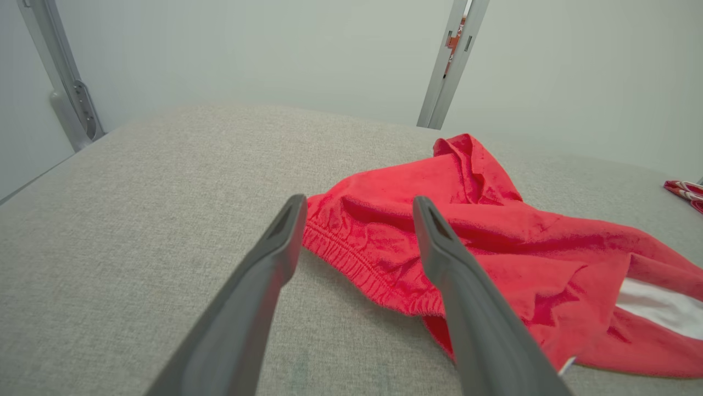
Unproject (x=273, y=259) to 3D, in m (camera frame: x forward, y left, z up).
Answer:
(0.076, 0.022, -0.020)

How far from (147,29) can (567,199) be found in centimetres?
95.1

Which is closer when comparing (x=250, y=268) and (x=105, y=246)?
(x=250, y=268)

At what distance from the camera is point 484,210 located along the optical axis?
210 mm

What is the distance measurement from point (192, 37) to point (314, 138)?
1.863ft

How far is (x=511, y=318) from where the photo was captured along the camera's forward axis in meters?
0.061

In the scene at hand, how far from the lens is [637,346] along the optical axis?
0.185 metres

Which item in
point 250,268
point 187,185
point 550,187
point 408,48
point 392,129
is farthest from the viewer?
point 408,48

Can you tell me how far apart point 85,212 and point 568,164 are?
615mm

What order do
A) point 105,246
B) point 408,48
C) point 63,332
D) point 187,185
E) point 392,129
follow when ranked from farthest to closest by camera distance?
point 408,48 > point 392,129 > point 187,185 > point 105,246 > point 63,332

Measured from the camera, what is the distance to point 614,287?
17.9cm

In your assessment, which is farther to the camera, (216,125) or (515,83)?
(515,83)

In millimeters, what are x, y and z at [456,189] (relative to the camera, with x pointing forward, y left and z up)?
(250, -99, 0)

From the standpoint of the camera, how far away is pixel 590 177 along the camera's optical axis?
0.390 metres

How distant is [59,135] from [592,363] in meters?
1.094

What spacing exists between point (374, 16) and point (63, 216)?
2.176 ft

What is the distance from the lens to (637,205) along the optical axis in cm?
34.7

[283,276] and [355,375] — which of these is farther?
[355,375]

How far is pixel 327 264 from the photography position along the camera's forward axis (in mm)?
205

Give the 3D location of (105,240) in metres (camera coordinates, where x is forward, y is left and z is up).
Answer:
(0.198, 0.189, -0.039)

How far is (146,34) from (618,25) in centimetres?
117.0

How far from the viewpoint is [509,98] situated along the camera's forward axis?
0.717 meters

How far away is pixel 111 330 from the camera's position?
15.3cm
